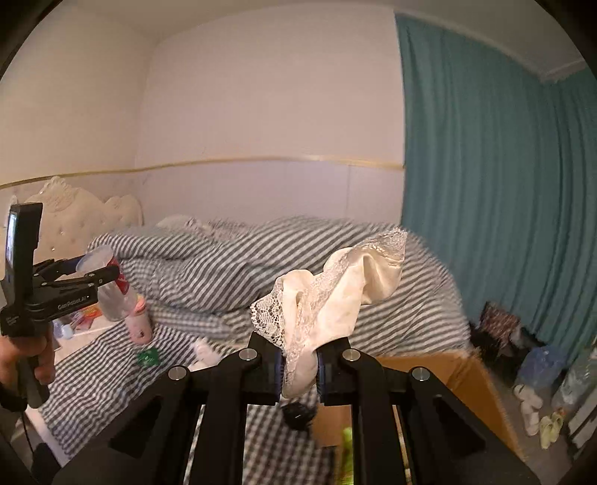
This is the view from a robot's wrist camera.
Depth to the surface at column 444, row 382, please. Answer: 14 inches.
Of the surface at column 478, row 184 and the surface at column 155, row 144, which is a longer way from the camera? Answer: The surface at column 155, row 144.
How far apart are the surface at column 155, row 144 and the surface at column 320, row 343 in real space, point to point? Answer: 80 inches.
